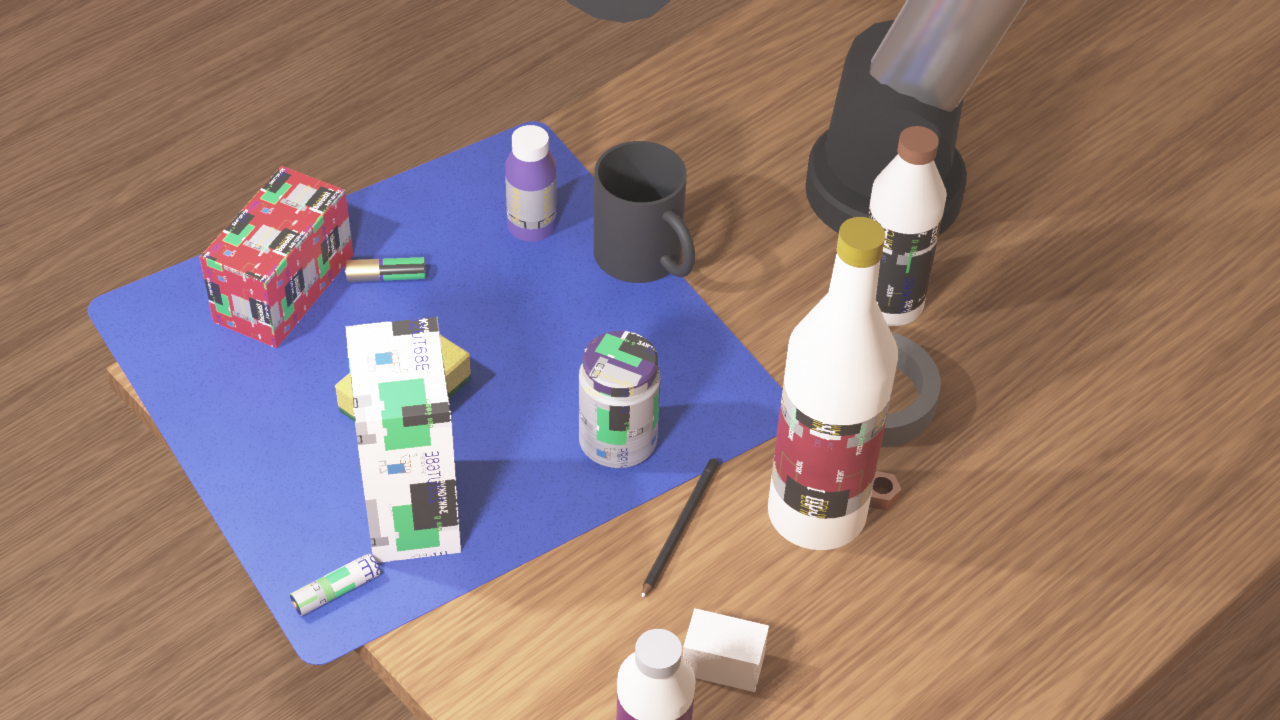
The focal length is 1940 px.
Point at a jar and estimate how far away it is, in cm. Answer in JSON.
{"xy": [619, 399], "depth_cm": 144.0}
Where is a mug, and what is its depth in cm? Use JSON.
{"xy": [637, 227], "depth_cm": 158.3}
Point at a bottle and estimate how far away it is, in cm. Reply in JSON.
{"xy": [908, 224], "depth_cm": 152.1}
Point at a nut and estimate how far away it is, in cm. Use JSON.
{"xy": [888, 485], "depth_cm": 149.5}
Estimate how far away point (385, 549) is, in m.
1.43
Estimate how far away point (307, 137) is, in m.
2.77
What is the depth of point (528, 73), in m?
2.88
